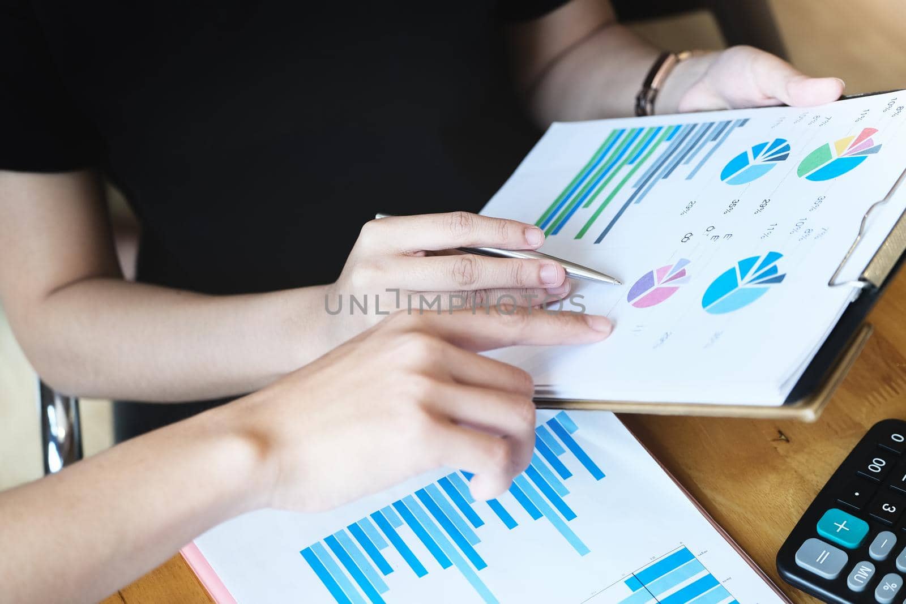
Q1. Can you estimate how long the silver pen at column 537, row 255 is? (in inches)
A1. Approximately 4.8 inches.

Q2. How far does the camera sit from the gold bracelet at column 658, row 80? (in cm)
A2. Approximately 74.5 centimetres.

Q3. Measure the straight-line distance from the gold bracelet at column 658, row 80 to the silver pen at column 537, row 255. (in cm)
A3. Approximately 22.6 centimetres.

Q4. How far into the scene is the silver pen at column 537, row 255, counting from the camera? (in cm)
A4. Approximately 57.4 centimetres.

